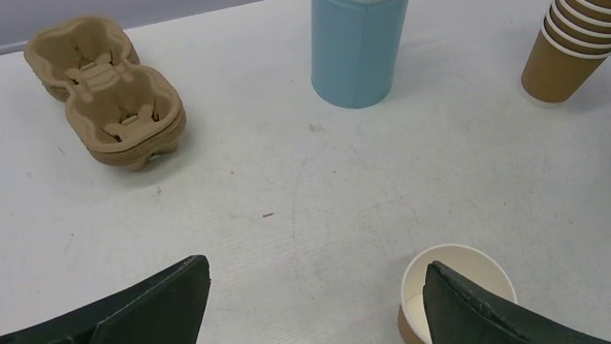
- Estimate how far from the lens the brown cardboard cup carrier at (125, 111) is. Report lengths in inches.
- 17.0in
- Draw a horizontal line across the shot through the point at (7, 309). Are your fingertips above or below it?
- Above
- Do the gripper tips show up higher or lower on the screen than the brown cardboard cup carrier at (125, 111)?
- Lower
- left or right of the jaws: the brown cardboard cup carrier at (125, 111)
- Left
